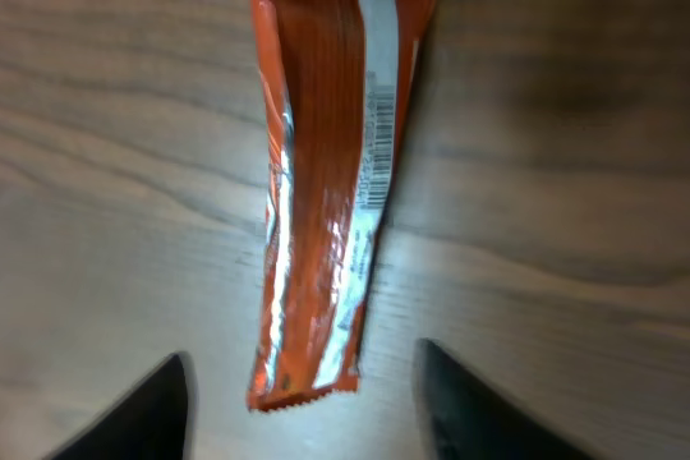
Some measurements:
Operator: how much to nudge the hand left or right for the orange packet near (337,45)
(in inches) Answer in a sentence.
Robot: The lateral move that lines the hand up with the orange packet near (337,45) is 0.4 in right.
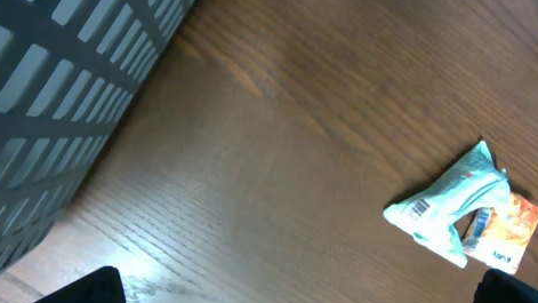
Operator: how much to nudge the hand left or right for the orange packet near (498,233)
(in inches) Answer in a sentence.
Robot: The lateral move that lines the hand up with the orange packet near (498,233) is 7.7 in right.
